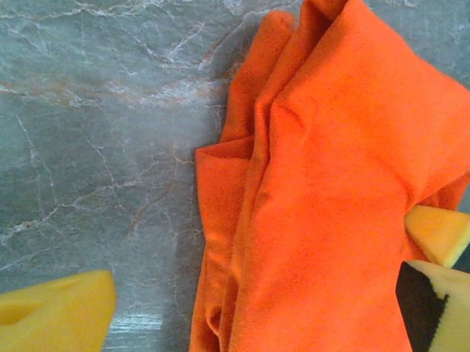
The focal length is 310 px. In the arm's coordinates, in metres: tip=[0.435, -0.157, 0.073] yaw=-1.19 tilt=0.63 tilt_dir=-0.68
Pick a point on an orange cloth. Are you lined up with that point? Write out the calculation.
Orange cloth: pixel (347, 133)
Spot straight below the gripper: (187, 222)
Gap right in the image ≈ 0.070 m
Gap up in the image ≈ 0.038 m
Image right, in the arm's axes = (cos(yaw), sin(yaw)) = (cos(-1.19), sin(-1.19)) = (0.372, -0.928)
Image up, in the arm's axes = (-sin(yaw), cos(yaw)) = (0.928, 0.372)
Move = gap right * image right + gap up * image up = 0.070 * (0.372, -0.928) + 0.038 * (0.928, 0.372) = (0.061, -0.051) m
Goal = tip + move = (0.435, -0.157) + (0.061, -0.051) = (0.496, -0.208) m
Distance to move = sqrt(0.061^2 + (-0.051)^2) = 0.080 m
Lined up (within 0.02 m)? 0.080 >= 0.02, so no
